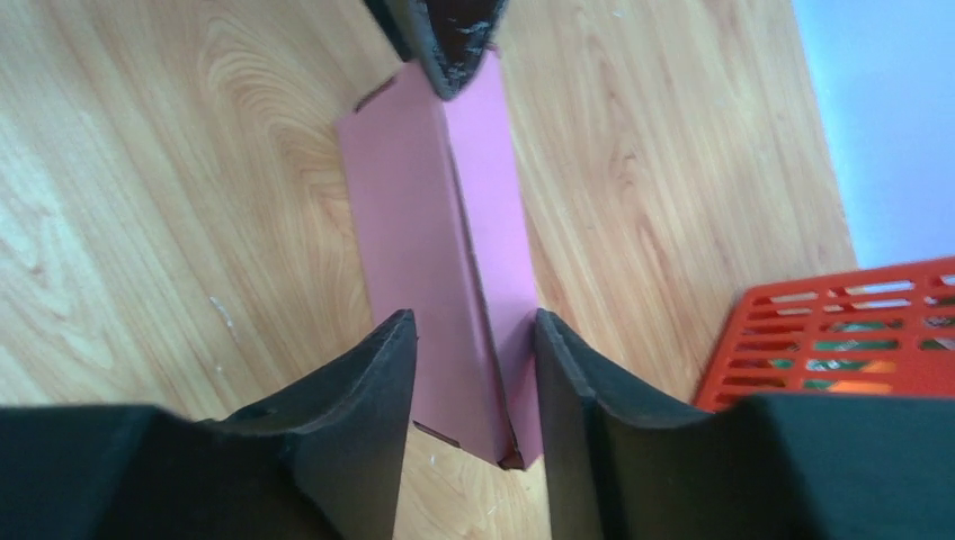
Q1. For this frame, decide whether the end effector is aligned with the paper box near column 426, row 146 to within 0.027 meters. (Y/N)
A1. N

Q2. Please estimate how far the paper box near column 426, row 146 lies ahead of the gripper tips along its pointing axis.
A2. The paper box near column 426, row 146 is 4.0 centimeters ahead.

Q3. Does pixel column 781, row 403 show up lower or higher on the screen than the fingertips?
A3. In the shot, pixel column 781, row 403 appears lower than the fingertips.

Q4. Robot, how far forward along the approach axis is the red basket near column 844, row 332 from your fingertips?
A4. About 8.2 centimeters along the axis.

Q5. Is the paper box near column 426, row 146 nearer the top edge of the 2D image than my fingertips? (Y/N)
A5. Y.

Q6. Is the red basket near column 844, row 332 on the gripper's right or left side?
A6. Right, that's it.

